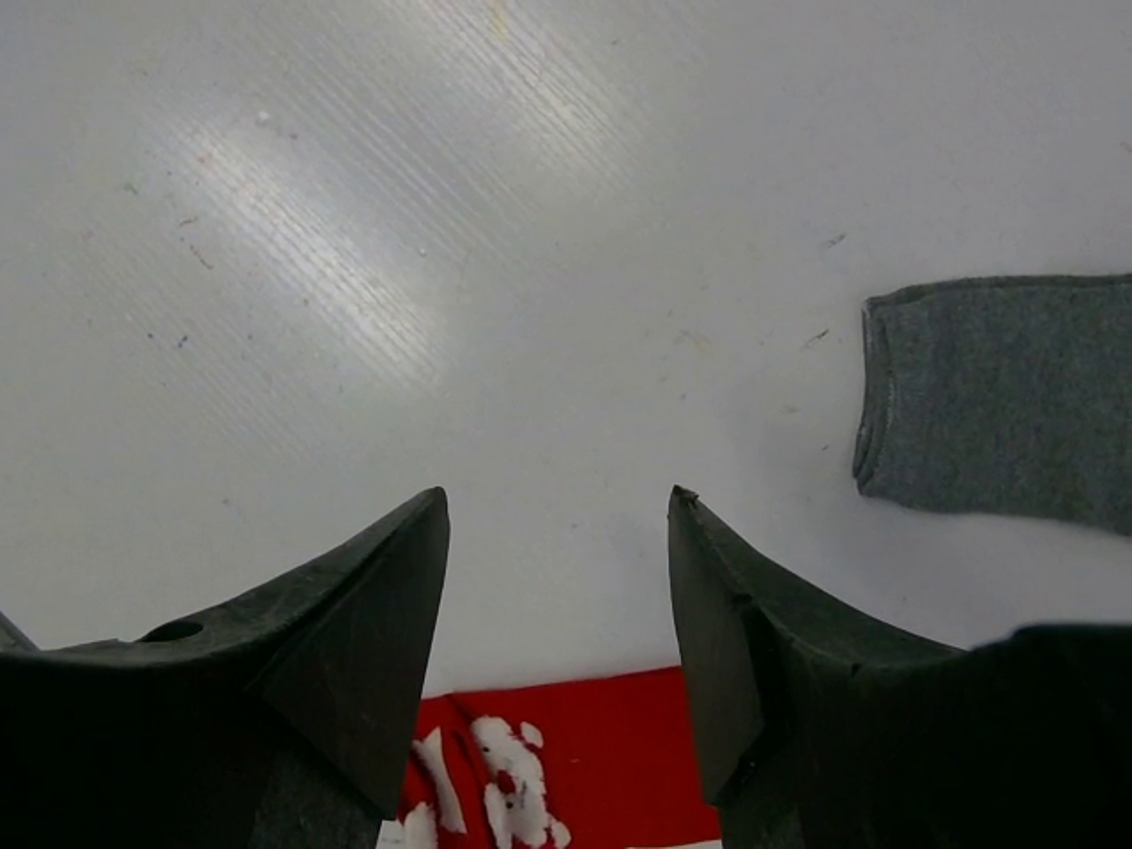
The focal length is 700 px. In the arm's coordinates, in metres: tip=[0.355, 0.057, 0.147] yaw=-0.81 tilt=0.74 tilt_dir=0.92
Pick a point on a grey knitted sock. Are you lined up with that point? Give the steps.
Grey knitted sock: at (996, 375)
Where the gripper would land if lowered straight down: (621, 416)
Gap right in the image ≈ 0.137 m
Gap up in the image ≈ 0.018 m
Image right, in the arm's axes = (cos(yaw), sin(yaw)) = (cos(-0.81), sin(-0.81)) = (0.689, -0.724)
Image up, in the arm's axes = (-sin(yaw), cos(yaw)) = (0.724, 0.689)
Move = gap right × image right + gap up × image up = 0.137 × (0.689, -0.724) + 0.018 × (0.724, 0.689) = (0.107, -0.087) m
Target = tip + move = (0.355, 0.057) + (0.107, -0.087) = (0.462, -0.030) m
Length of the move = √(0.107² + (-0.087)²) = 0.138 m
Lined up (within 0.02 m)? 0.138 ≥ 0.02, so no
